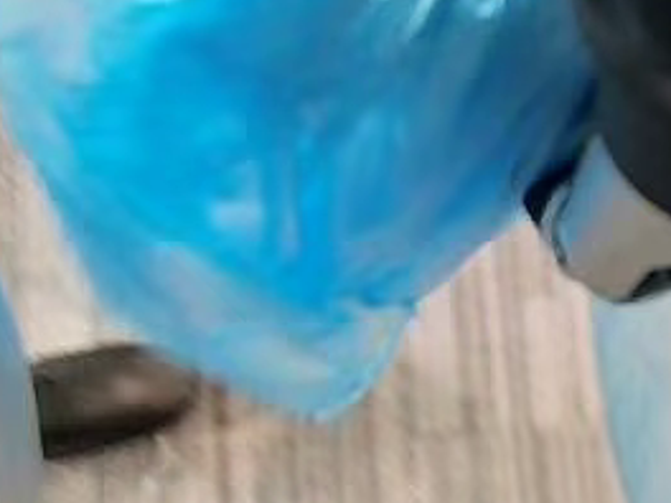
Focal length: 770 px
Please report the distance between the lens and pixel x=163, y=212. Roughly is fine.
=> 10 cm.
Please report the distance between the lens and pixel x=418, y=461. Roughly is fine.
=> 63 cm.
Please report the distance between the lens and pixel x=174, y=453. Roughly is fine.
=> 59 cm.
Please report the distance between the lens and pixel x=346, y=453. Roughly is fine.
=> 61 cm.
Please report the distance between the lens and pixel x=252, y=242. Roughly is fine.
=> 10 cm.
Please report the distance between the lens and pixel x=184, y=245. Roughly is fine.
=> 10 cm.
